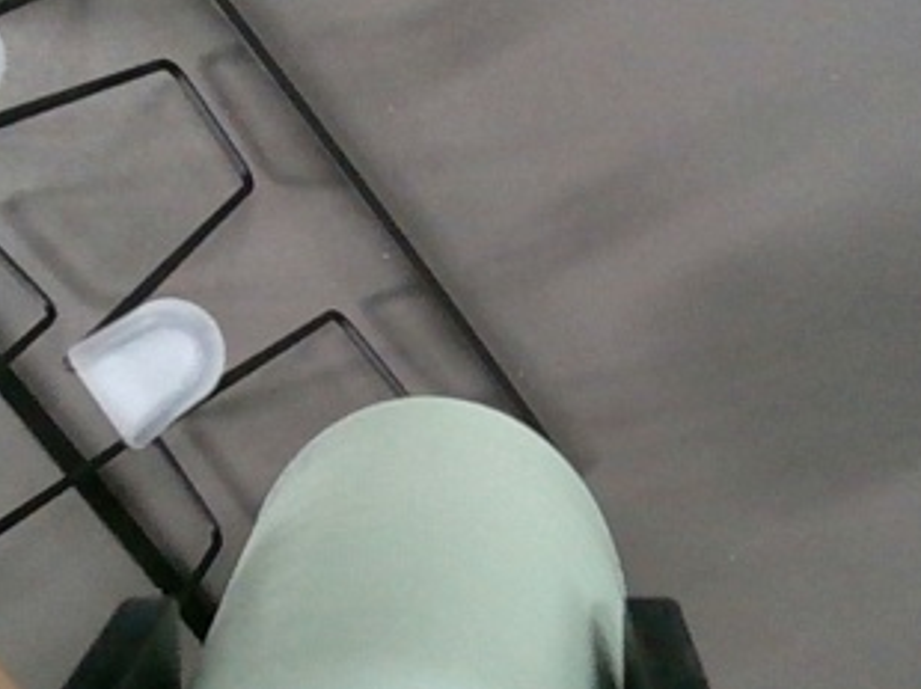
Operator: When passing the pale-tipped prong at pixel column 150, row 369 over to the cup at pixel column 399, row 648, does the object travel rightward in the photo?
(1) no
(2) yes
Robot: 2
Operator: If the pale-tipped prong at pixel column 150, row 369 were shoved straight away from the cup at pixel column 399, row 648, which way would it slide in the camera's view, left or right?
(1) right
(2) left
Robot: 2
Operator: To get the cup at pixel column 399, row 648 sharp after focusing on the pale-tipped prong at pixel column 150, row 369, would the focus have to move farther out?
(1) no
(2) yes
Robot: 1
Operator: Suppose one were moved onto the camera's line of sight to the other, both keeping their distances. Which of the pale-tipped prong at pixel column 150, row 369 or the cup at pixel column 399, row 648 would be blocked?
(1) the cup
(2) the pale-tipped prong
Robot: 2
Operator: If the picture were mirrored top-to-bottom, would the cup at pixel column 399, row 648 then sit nearer the top edge than the pale-tipped prong at pixel column 150, row 369?
(1) no
(2) yes
Robot: 2
